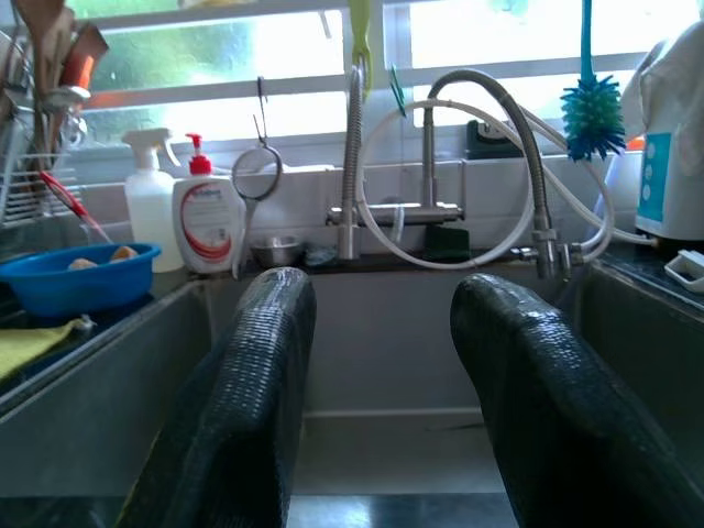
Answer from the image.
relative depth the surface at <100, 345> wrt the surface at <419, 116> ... -25.0 centimeters
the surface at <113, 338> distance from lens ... 42.8 centimeters
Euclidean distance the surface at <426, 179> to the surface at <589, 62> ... 22.5 centimeters
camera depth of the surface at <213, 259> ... 62.0 centimeters
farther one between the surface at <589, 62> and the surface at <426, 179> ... the surface at <426, 179>
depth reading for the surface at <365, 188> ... 63.6 centimeters
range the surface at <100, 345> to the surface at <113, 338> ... 1.8 centimeters
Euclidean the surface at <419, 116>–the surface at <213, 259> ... 36.7 centimeters
